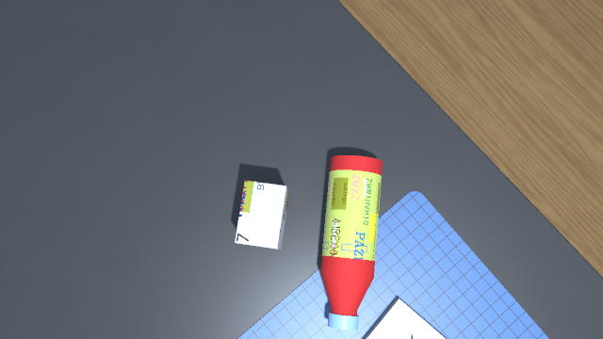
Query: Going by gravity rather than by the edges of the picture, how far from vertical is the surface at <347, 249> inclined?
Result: 81°
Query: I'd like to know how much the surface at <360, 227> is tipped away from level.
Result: 15°
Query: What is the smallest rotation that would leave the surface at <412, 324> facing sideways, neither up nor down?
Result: 90°
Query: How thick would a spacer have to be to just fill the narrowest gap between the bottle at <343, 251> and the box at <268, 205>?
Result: 1.6 in
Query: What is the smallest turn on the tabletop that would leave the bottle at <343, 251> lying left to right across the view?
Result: 84°
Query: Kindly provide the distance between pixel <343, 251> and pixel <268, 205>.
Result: 3.5 in
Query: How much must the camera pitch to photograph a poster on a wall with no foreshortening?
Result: 81°
